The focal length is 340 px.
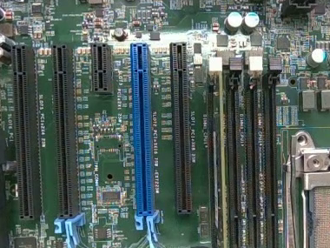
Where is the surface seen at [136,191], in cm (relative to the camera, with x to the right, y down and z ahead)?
(-1.4, 3.5, 17.9)

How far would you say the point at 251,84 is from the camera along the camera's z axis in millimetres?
179

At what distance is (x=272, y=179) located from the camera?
0.182m

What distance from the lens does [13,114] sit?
7.64 inches

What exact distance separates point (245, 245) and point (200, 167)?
1.96 inches

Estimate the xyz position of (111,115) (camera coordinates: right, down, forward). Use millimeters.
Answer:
(-28, -4, 191)

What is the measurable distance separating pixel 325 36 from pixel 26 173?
0.178 metres

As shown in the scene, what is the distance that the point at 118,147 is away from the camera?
0.623 ft

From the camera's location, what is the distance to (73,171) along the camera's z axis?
18.8 cm

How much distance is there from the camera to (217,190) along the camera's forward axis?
184 mm

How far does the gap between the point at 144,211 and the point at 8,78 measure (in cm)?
10.2

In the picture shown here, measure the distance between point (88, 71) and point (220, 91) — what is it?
7.4cm

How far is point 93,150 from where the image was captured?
0.626 feet

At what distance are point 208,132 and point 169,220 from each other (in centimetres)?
5.3

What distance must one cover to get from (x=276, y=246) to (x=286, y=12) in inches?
5.07

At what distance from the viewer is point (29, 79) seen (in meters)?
0.191

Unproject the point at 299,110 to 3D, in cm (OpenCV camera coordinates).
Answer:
(7.5, -0.7, 18.4)

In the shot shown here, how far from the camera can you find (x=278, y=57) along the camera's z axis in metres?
0.168
